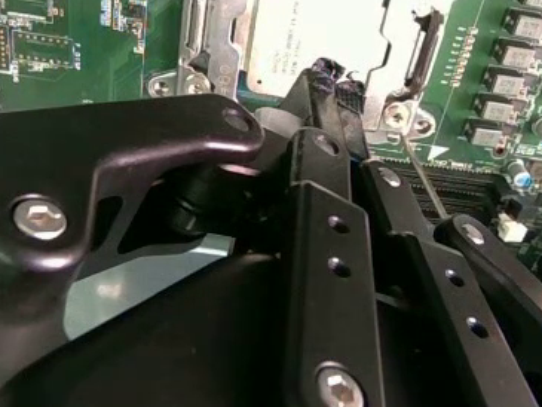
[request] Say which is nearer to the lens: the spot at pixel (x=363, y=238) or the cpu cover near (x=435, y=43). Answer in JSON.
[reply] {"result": "spot at pixel (x=363, y=238)"}
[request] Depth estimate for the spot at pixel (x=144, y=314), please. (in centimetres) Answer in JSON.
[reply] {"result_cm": 7.4}
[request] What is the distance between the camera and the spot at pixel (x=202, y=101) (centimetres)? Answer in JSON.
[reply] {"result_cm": 11.0}
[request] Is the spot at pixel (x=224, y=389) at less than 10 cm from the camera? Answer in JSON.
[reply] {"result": true}
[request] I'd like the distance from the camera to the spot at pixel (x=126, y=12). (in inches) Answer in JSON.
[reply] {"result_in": 7.3}
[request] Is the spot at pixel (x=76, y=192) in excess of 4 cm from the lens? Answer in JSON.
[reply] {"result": true}
